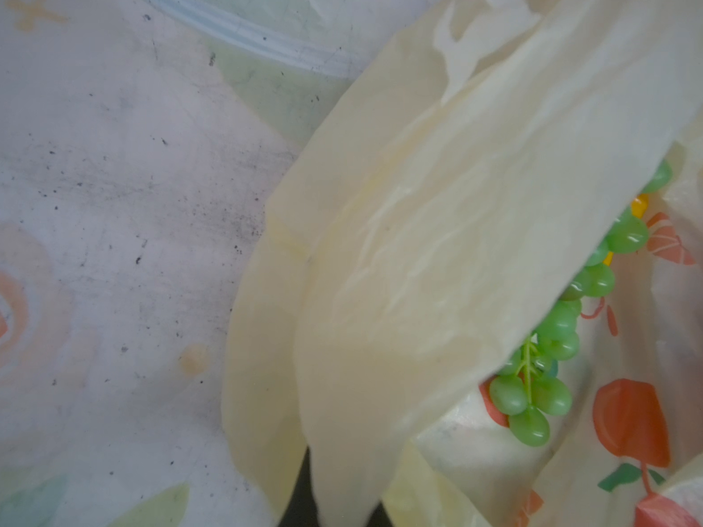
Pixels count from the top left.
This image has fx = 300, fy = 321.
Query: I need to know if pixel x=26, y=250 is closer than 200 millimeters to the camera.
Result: Yes
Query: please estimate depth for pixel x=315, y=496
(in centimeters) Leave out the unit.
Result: 6.4
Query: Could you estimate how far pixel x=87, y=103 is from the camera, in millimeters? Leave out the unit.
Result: 134
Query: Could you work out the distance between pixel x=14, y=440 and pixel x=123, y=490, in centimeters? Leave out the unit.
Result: 4.3
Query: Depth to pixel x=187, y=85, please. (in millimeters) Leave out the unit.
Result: 151
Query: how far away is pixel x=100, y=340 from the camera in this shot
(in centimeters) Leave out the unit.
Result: 12.2
